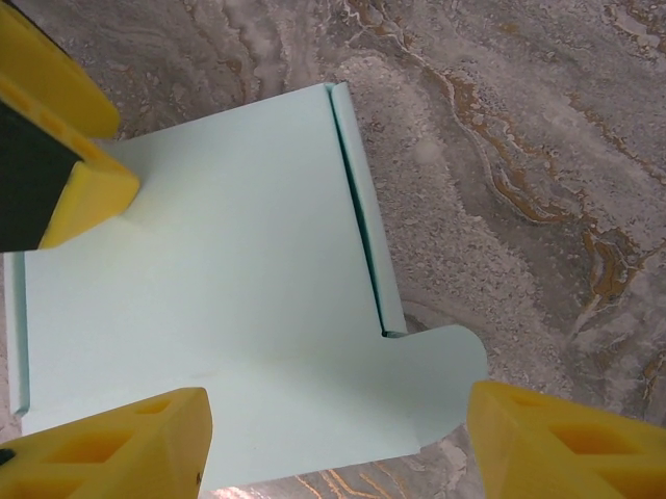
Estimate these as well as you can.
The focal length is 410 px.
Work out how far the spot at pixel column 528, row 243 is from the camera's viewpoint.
7.0 inches

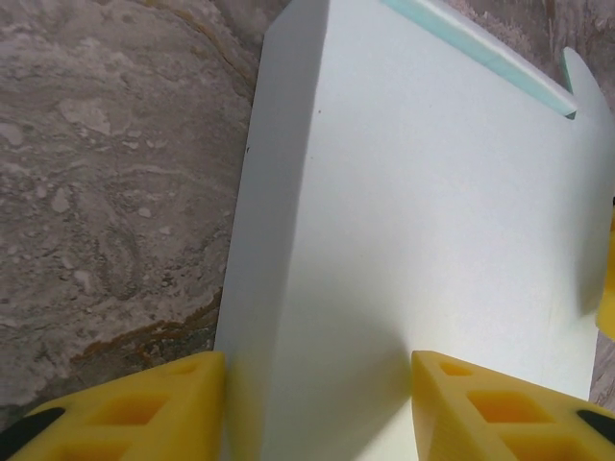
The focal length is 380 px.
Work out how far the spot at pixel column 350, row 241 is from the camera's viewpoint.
3.3 inches

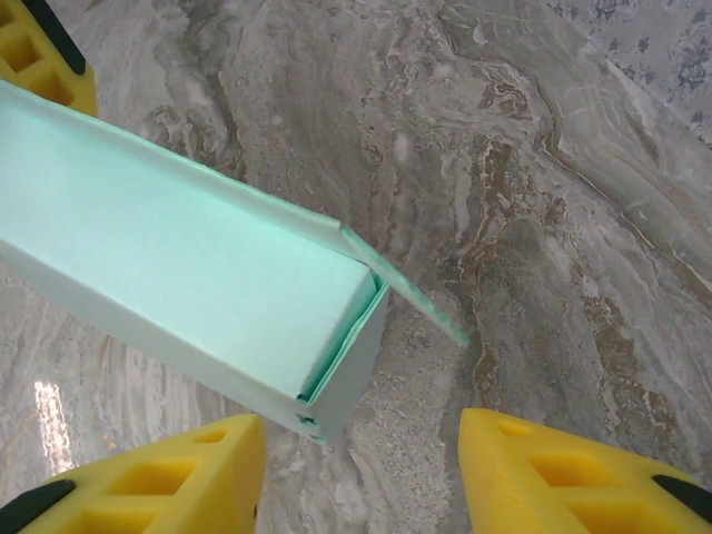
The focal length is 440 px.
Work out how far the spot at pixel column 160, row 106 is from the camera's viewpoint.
15.5 inches

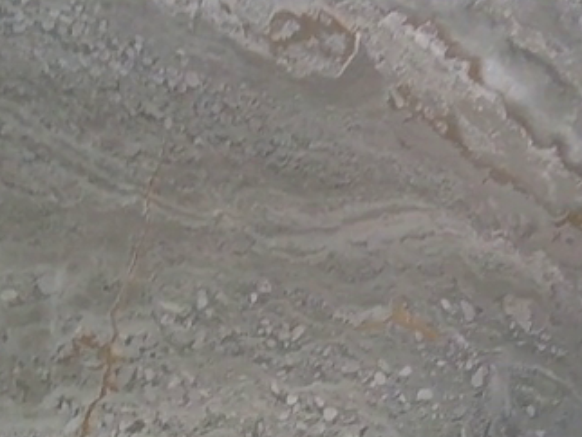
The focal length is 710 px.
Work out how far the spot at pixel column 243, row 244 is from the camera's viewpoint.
6.3 inches

